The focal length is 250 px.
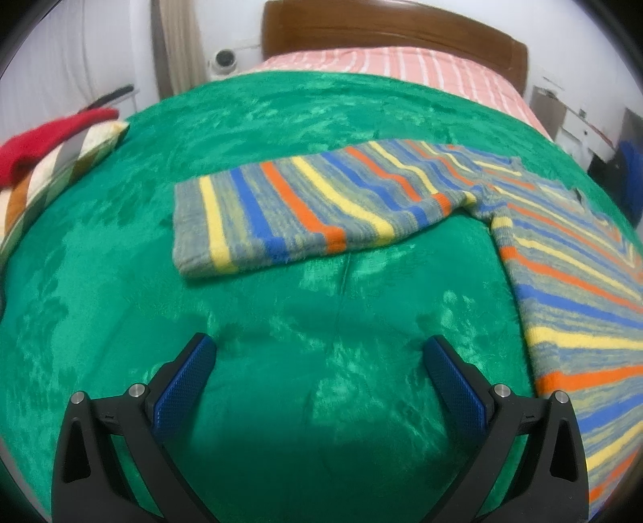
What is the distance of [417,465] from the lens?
6.3cm

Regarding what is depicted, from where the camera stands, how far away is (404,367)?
0.294 ft

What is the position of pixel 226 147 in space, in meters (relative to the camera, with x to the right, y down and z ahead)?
(-0.093, -0.120, 0.216)

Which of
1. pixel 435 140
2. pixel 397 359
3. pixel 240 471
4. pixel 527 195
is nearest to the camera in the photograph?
pixel 240 471

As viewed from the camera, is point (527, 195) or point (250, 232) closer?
point (250, 232)

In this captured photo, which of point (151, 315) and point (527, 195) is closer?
point (151, 315)

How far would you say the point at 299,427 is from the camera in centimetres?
7.5

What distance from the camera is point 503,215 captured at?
13.8 centimetres

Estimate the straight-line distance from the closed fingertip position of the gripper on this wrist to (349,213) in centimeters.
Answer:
6.8

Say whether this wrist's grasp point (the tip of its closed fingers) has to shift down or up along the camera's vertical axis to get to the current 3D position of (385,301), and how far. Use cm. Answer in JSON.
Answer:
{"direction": "up", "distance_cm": 1.9}

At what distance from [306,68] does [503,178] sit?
111.8 centimetres

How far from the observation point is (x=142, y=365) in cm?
8.4

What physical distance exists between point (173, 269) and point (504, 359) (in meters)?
0.175

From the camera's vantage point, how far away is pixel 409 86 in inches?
23.03

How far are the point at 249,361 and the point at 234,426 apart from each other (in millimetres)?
27

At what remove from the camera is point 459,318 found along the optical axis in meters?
0.103

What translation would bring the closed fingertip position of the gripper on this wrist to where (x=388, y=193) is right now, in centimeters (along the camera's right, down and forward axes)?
(4.5, -8.2, 2.1)

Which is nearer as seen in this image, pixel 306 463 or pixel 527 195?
pixel 306 463

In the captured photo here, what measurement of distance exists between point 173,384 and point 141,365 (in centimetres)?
3.8

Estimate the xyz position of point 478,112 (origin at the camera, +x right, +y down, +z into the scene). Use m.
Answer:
(0.446, -0.433, 0.490)

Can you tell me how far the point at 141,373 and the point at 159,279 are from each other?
0.053 meters

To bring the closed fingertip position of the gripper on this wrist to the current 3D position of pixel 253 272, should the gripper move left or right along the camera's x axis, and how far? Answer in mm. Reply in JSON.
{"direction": "left", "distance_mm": 32}

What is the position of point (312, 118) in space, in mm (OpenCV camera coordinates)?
(-8, -186, 271)

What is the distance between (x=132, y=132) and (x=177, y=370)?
486 mm

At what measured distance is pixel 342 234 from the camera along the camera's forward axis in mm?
120

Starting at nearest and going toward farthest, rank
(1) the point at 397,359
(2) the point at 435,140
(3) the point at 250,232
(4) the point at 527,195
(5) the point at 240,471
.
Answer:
(5) the point at 240,471
(1) the point at 397,359
(3) the point at 250,232
(4) the point at 527,195
(2) the point at 435,140

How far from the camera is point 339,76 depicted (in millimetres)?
575
